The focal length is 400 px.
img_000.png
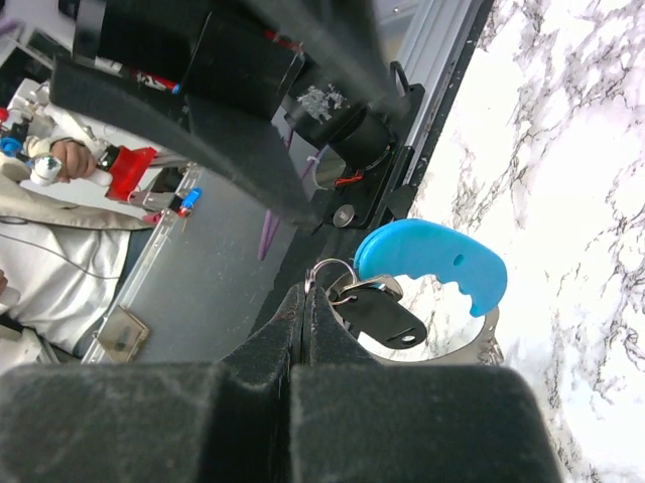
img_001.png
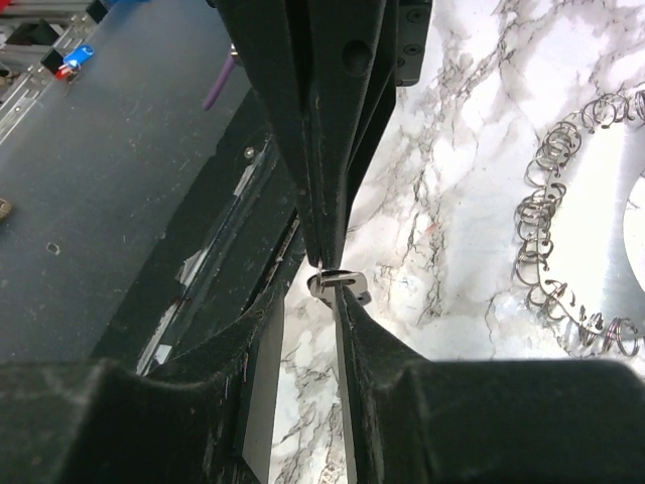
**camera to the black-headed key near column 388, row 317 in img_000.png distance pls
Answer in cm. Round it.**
16

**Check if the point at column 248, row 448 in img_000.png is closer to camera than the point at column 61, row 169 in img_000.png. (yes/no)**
Yes

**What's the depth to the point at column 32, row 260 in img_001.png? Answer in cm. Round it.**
43

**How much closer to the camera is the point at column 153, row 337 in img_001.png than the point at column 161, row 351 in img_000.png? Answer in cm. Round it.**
26

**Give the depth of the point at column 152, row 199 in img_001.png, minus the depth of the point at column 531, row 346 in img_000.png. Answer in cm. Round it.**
14

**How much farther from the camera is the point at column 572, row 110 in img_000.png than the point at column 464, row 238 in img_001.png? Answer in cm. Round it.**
5

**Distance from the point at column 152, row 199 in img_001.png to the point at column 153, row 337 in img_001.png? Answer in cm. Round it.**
15

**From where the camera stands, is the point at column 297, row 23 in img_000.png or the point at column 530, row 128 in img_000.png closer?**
point at column 297, row 23 in img_000.png

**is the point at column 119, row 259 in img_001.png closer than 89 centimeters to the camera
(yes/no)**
Yes

